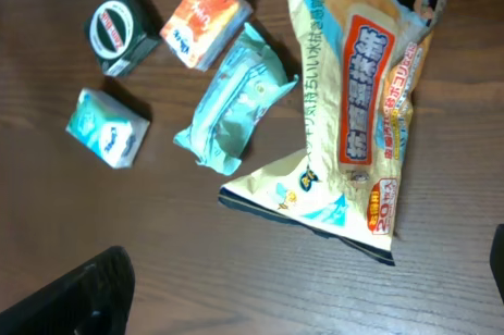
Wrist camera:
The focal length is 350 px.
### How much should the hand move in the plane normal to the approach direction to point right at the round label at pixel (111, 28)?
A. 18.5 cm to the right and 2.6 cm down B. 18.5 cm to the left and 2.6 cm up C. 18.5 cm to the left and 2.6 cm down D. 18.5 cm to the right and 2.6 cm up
B

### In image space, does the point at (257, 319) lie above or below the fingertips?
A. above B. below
B

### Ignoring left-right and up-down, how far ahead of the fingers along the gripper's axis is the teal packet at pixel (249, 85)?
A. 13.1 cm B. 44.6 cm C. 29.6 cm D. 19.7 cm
D

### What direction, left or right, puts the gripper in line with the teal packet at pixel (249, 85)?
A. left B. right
A

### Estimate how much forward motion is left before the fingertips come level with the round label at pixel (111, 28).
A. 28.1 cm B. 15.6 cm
A

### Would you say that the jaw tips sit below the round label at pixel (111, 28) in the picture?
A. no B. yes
B

